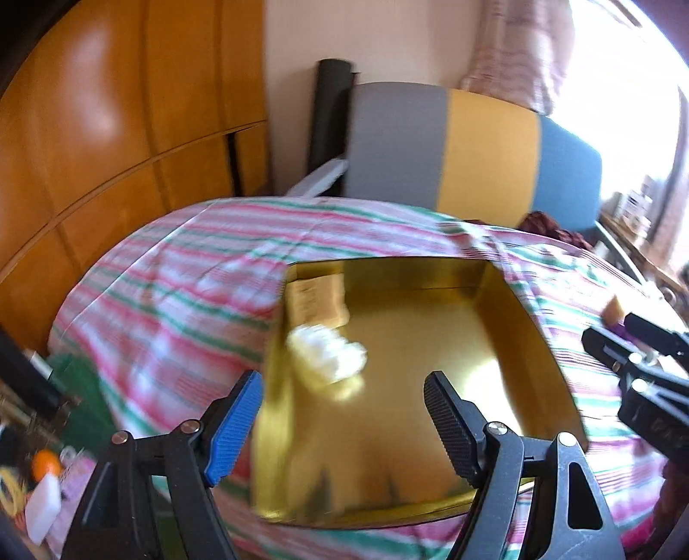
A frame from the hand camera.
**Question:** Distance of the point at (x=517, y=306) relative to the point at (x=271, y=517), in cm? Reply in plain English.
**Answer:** Going straight from the point at (x=271, y=517) to the point at (x=517, y=306) covers 32.3 cm.

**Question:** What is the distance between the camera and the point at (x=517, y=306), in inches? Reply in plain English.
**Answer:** From the lens, the point at (x=517, y=306) is about 10.4 in away.

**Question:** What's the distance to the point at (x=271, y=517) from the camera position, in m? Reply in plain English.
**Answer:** The depth of the point at (x=271, y=517) is 0.134 m.

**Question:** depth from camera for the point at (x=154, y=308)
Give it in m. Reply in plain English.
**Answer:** The distance between the lens and the point at (x=154, y=308) is 0.321 m.

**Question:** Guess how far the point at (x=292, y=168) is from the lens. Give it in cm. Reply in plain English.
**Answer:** The camera is separated from the point at (x=292, y=168) by 129.4 cm.

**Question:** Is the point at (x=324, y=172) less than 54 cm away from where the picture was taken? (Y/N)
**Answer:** N

